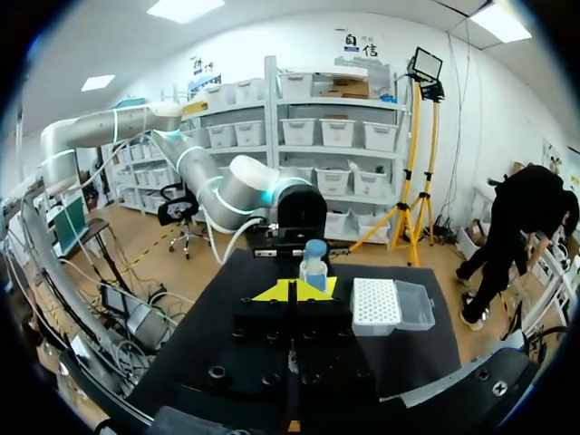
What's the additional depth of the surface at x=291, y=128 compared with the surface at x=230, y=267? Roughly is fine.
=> 92 cm.
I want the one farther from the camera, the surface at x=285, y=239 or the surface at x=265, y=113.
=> The surface at x=265, y=113.
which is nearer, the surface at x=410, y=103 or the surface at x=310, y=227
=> The surface at x=310, y=227.
